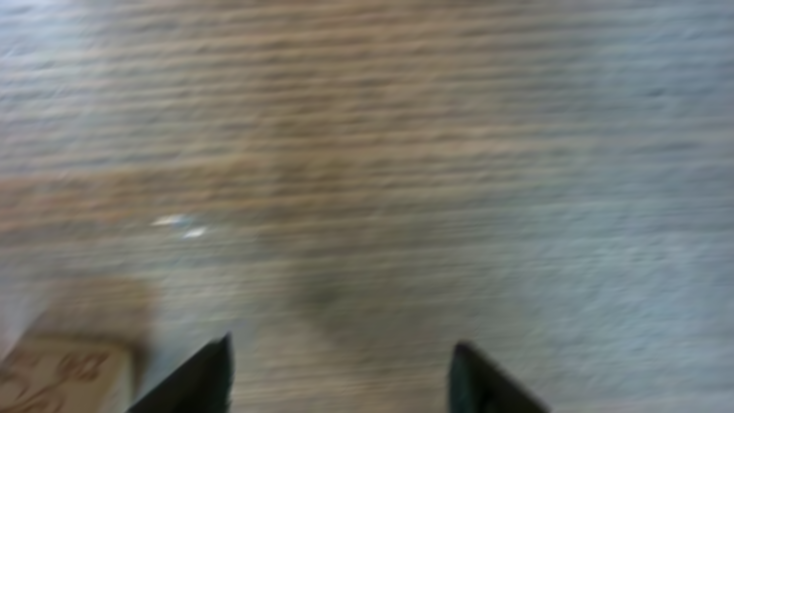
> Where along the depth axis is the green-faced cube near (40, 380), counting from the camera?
Roughly 10.9 centimetres
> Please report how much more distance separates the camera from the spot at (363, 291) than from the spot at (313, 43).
Roughly 2.9 centimetres
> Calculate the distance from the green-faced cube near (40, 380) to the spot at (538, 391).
Roughly 14.3 centimetres
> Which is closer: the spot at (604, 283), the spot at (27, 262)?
The spot at (27, 262)
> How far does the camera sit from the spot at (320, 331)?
Roughly 12.7 centimetres
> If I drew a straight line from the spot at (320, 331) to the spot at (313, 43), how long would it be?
Roughly 7.7 centimetres
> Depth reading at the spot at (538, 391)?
Roughly 14.7 centimetres
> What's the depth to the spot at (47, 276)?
Roughly 11.0 centimetres
